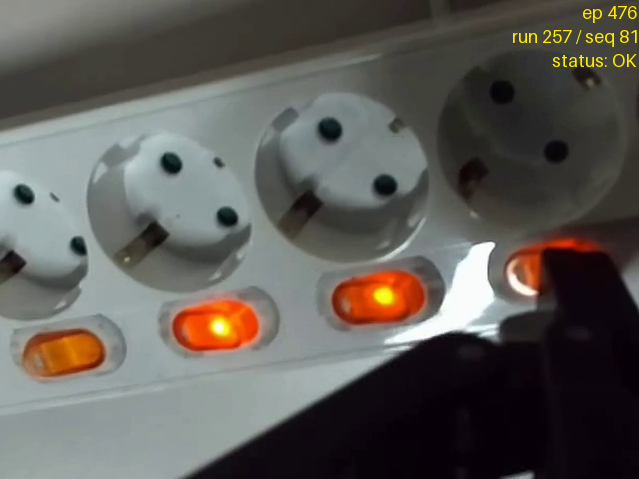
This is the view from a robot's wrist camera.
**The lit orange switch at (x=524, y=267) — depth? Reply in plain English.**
Roughly 16.9cm from the viewpoint.

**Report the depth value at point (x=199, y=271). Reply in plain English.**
Close to 19.7cm.

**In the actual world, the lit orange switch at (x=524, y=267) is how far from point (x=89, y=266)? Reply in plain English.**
Around 11.1cm.

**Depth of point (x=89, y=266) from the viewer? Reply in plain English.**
21.0cm or so.

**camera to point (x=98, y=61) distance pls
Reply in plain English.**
22.4cm.

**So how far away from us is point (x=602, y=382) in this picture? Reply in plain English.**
Looks like 10.3cm.

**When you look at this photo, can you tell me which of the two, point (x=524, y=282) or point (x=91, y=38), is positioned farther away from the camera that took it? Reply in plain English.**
I'd go with point (x=91, y=38).

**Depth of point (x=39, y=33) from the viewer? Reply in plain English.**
The depth is 22.5cm.

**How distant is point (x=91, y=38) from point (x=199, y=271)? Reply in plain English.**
Somewhere around 7.5cm.

